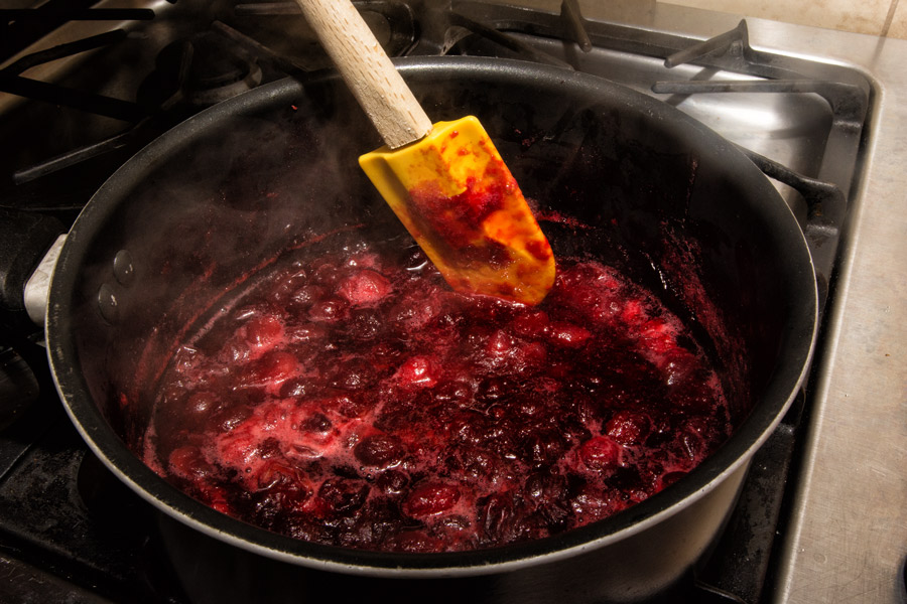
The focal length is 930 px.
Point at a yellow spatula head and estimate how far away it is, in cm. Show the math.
Pixel: (466, 212)
Edges: (407, 146), (542, 297)
Size in the image = √((542 − 407)² + (297 − 146)²) = 203 px
Real size ≈ 9.1 cm
Depth = focal length × real size ÷ size in the image = 930 × 9.1 ÷ 203 = 41.7 cm
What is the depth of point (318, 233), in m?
0.495
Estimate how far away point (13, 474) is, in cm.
39.9
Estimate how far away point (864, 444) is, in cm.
36.0
